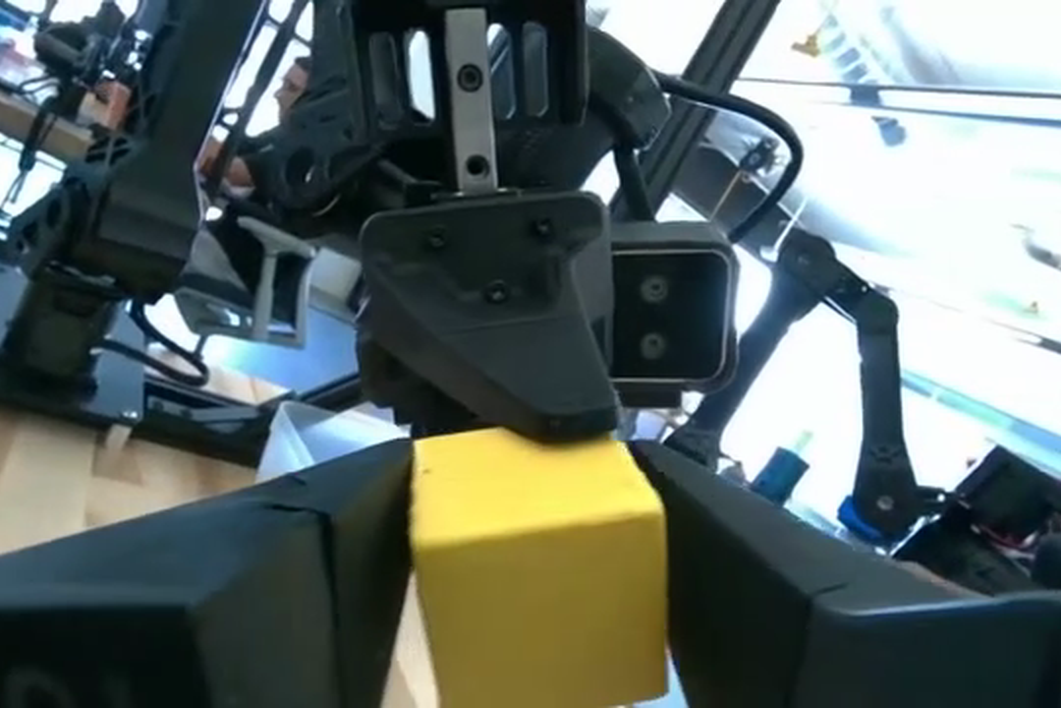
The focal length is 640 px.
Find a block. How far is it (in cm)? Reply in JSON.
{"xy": [541, 561], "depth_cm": 7.6}
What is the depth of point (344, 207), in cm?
27.0
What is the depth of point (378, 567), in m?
0.070
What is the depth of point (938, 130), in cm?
356.4
